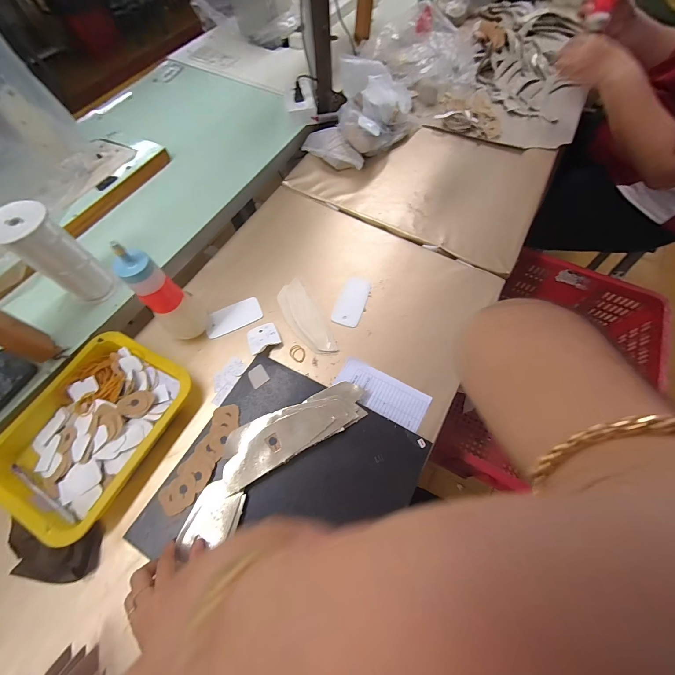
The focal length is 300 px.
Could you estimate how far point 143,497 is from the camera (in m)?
0.433

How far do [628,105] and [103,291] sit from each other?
1.092 meters

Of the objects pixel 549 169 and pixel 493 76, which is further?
pixel 493 76

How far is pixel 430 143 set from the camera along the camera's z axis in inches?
29.61

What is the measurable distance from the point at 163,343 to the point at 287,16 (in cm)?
96.6

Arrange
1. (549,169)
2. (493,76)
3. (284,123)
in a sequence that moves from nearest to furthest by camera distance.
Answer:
(549,169) → (284,123) → (493,76)

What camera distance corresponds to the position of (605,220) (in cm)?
86.4

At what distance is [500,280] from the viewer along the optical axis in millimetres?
571

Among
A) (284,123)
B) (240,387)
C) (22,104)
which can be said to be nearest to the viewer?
(240,387)

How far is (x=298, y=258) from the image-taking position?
0.604m

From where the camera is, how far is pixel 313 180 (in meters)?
0.689

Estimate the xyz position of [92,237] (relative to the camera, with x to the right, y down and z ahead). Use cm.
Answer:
(-49.1, -20.1, 61.2)

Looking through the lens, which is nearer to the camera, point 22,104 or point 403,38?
point 22,104

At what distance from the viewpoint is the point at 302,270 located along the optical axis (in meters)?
0.590

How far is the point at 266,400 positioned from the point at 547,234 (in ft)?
3.571

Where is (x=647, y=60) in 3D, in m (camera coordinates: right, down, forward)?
(0.728, -0.650, 0.716)

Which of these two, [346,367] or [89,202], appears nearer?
[346,367]

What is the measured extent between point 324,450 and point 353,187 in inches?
22.06

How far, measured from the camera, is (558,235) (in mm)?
1008

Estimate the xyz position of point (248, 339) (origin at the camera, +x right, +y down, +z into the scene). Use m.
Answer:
(-0.155, 0.003, 0.532)

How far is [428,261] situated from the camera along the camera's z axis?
1.943 ft

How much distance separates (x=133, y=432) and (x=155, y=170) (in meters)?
0.568

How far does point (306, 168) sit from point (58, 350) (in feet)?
1.970
